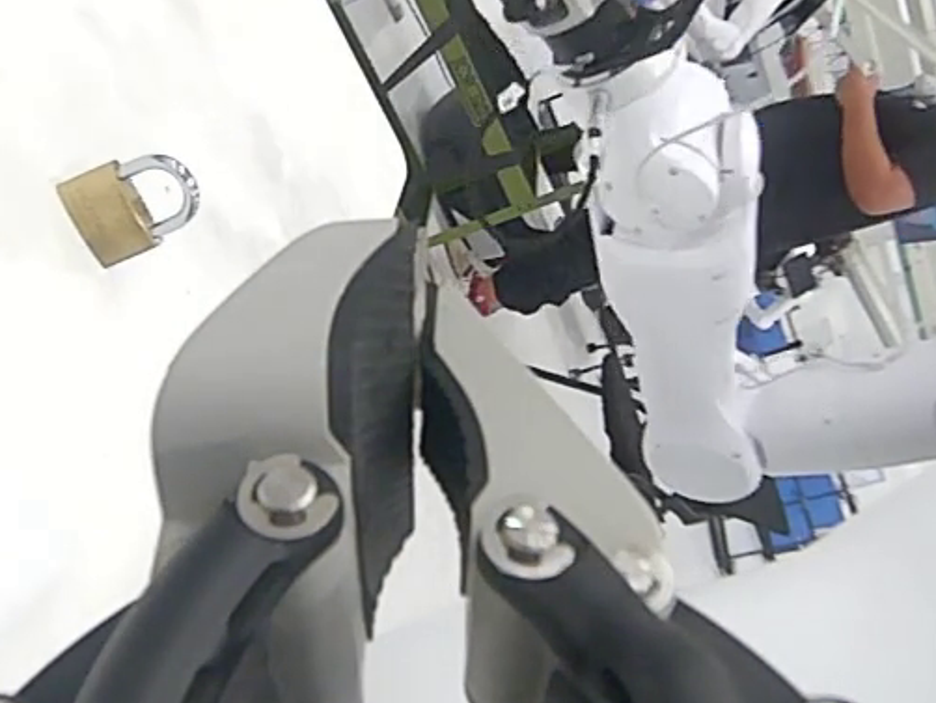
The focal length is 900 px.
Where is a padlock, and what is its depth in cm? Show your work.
Position in the image: (127, 206)
Edges: (114, 161), (155, 247)
Span in the image = sqrt((155 - 114)^2 + (247 - 161)^2) = 95 px
Physical span: about 4.3 cm
Depth = focal length * physical span / span in the image = 900 * 4.3 / 95 = 40.7 cm
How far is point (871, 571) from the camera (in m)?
0.439
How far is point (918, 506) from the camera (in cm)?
45.5
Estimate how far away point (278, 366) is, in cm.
10.1
